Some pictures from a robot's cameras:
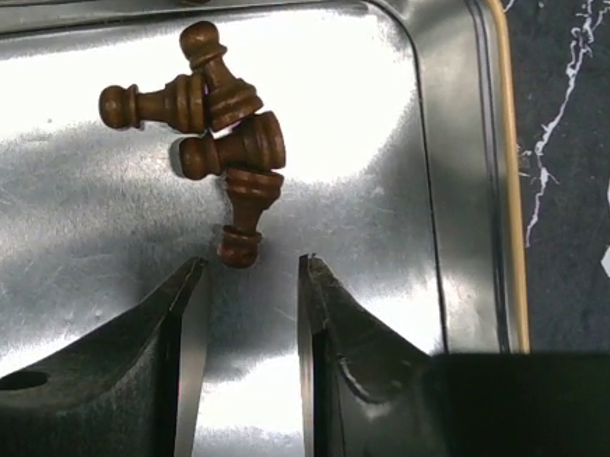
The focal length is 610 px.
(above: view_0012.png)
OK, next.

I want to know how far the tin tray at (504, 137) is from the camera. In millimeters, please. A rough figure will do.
about 129 millimetres
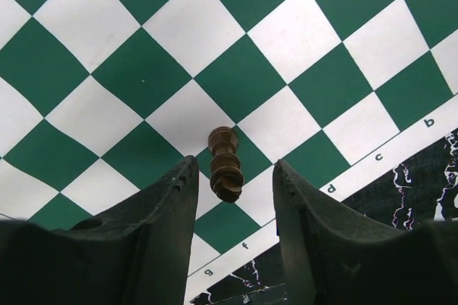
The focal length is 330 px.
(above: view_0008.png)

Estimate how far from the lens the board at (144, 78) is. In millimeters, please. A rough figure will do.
about 173 millimetres
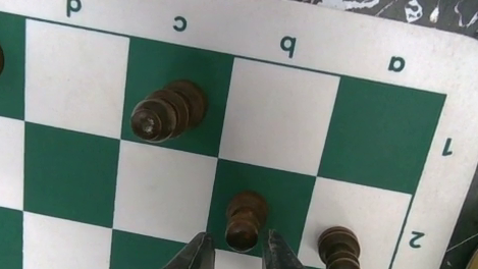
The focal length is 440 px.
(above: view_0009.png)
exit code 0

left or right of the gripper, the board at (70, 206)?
left
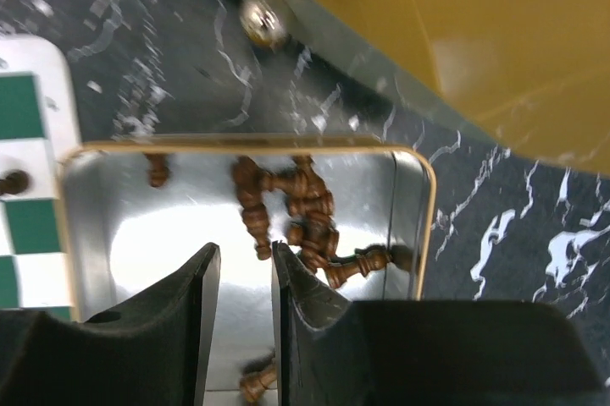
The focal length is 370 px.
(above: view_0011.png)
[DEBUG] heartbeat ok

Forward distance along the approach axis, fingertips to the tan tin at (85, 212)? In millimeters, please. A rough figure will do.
about 55 millimetres
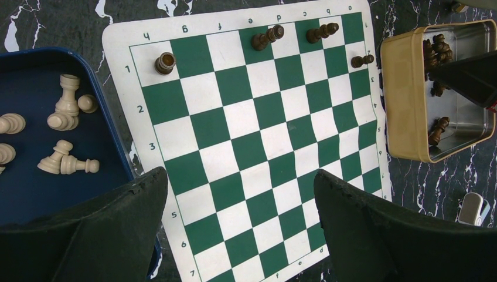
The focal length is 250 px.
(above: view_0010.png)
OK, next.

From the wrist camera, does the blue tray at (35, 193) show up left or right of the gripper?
left
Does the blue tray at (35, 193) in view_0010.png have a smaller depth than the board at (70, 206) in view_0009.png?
no
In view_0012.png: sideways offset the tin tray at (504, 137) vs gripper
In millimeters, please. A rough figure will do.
55 millimetres right
